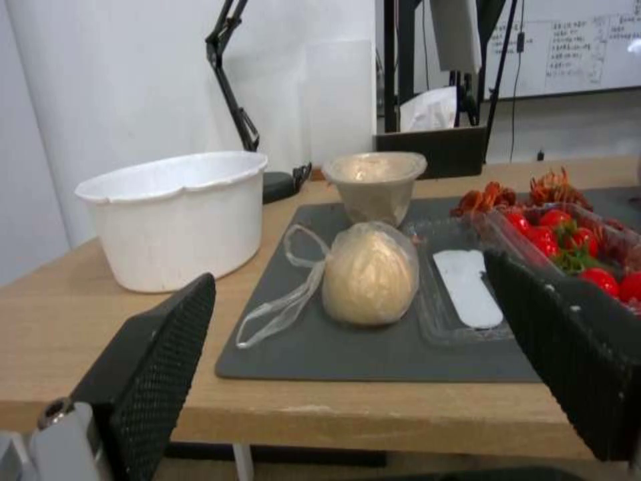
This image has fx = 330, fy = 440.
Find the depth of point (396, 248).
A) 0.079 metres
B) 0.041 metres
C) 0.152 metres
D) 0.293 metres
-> D)
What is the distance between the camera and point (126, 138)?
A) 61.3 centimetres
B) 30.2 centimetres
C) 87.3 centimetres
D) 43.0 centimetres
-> C)
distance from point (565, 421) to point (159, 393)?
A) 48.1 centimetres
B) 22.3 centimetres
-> B)
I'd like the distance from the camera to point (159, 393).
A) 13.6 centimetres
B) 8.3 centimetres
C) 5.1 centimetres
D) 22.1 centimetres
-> B)
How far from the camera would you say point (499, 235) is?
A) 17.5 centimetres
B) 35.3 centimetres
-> B)
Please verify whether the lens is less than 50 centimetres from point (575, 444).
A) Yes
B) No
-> A)
